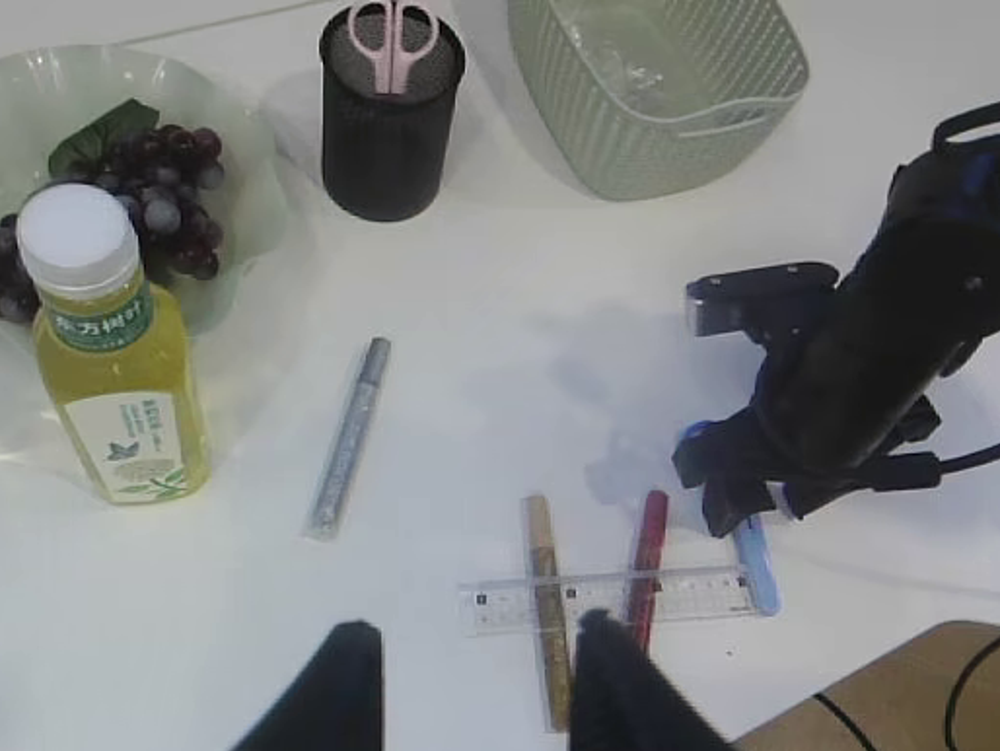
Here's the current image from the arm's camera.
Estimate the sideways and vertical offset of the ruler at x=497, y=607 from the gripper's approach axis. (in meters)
right 0.014 / down 0.201
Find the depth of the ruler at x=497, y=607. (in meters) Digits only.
0.520
